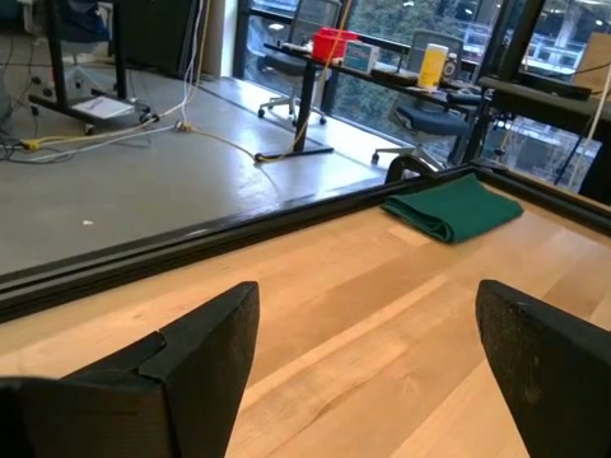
Q: distance between the surface at (225, 211) and the surface at (164, 265) in centimeters?
About 183 centimeters.
Need depth of the surface at (93, 173) from the camera. (in centimeters)
About 234 centimeters.
Ranking the surface at (130, 185) and the surface at (164, 265) by distance from the camera, which comes out farther?
The surface at (130, 185).
How far is the surface at (433, 118) from me, looking through this camera in centimeters?
About 274 centimeters.
If I'm looking through this camera, how far away is the surface at (208, 76) in centimeters?
About 459 centimeters.
Can you tell how far the surface at (102, 66) is from the camera in centimeters?
About 386 centimeters.
